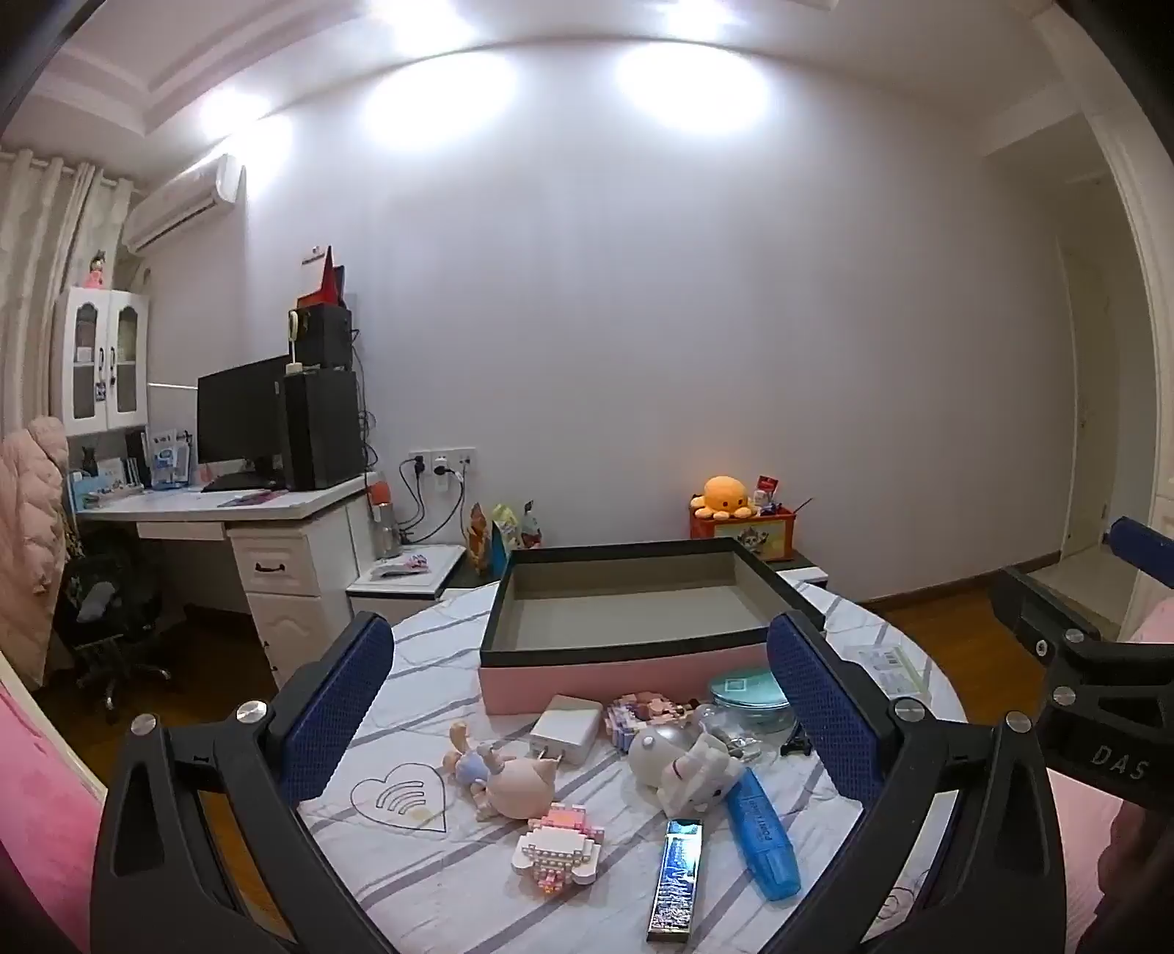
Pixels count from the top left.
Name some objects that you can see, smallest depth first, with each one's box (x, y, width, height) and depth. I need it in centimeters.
- pink white block toy: [511, 803, 93, 93], 16.9 cm
- white dog figurine: [657, 733, 87, 86], 20.2 cm
- pink pig toy: [477, 743, 81, 77], 21.1 cm
- small white box: [530, 695, 72, 70], 27.6 cm
- teal oval case: [709, 669, 81, 41], 28.7 cm
- pink black open box: [479, 538, 345, 177], 45.4 cm
- black computer tower: [294, 304, 58, 66], 119.5 cm
- black computer tower: [279, 368, 86, 123], 122.2 cm
- black computer monitor: [197, 354, 92, 113], 133.3 cm
- orange octopus plush: [690, 476, 67, 44], 135.2 cm

